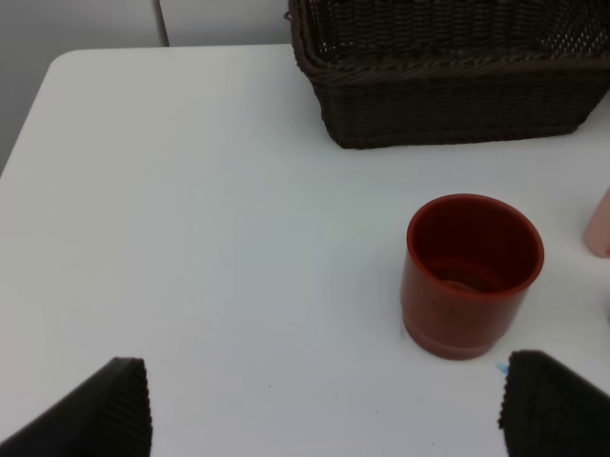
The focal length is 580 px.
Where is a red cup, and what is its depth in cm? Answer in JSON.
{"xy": [473, 270], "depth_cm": 44.2}
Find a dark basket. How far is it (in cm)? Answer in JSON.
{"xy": [449, 76], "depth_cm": 47.9}
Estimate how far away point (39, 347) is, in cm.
41.7
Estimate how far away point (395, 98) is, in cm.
50.1
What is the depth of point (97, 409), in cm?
9.7
